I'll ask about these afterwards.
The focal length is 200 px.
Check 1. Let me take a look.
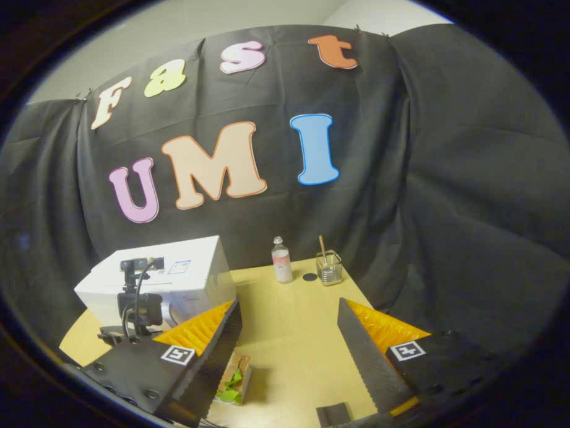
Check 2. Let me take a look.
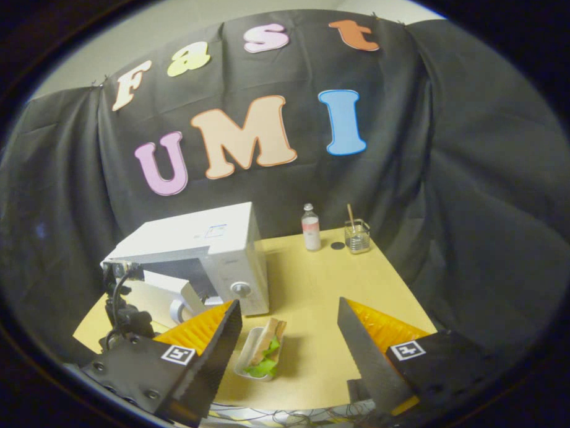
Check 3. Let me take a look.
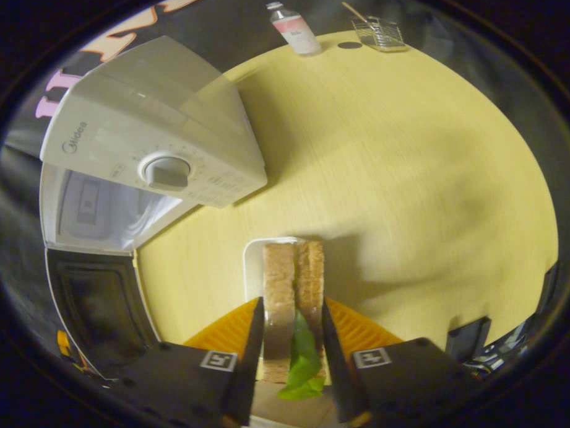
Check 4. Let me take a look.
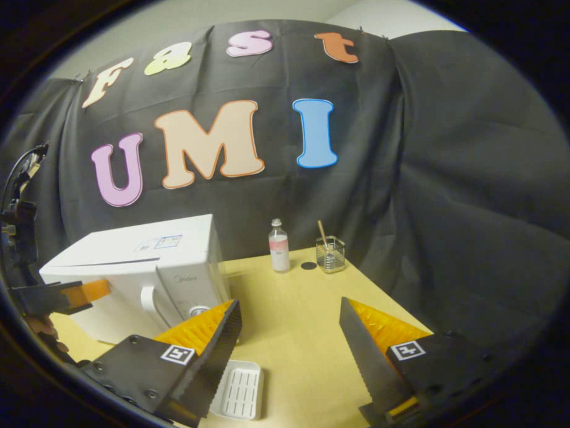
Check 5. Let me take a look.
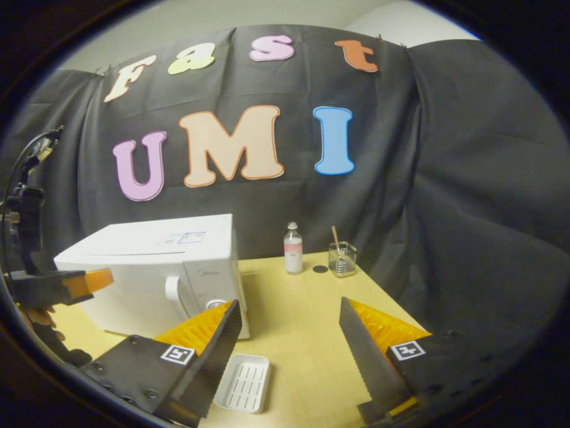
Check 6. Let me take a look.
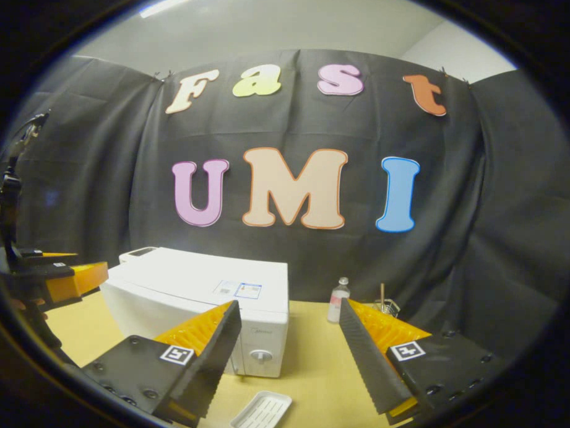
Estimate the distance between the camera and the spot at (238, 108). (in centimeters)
66.1
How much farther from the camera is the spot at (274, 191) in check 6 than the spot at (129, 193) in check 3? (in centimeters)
32.9
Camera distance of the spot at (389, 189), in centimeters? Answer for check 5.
73.7
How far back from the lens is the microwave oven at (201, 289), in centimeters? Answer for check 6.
33.7
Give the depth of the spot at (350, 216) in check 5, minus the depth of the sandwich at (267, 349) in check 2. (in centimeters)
49.8
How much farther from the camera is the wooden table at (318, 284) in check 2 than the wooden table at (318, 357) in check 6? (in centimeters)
15.5
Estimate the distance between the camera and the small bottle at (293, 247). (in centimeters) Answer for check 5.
62.0
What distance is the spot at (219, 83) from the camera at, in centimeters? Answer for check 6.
65.6
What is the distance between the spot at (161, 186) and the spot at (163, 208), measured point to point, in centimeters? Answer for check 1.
10.3
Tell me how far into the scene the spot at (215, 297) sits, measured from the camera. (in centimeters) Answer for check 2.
47.6
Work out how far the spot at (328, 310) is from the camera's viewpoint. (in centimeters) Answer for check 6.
64.6
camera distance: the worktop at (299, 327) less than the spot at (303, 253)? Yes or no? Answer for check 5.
yes
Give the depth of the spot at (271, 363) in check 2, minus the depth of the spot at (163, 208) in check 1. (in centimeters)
-46.1
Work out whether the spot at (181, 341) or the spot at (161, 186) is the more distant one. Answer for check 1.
spot at (161, 186)
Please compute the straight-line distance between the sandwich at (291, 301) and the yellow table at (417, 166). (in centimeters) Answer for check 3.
21.7
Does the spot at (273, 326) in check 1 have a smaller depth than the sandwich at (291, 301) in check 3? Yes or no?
no
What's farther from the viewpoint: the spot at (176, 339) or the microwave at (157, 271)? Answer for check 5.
microwave at (157, 271)
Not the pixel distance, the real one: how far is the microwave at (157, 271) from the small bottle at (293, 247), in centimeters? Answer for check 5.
43.2
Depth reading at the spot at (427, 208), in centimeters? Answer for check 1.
61.6
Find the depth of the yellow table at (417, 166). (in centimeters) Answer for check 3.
19.3
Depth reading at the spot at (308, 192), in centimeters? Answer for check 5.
71.0
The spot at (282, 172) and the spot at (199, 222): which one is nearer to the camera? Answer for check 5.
spot at (199, 222)
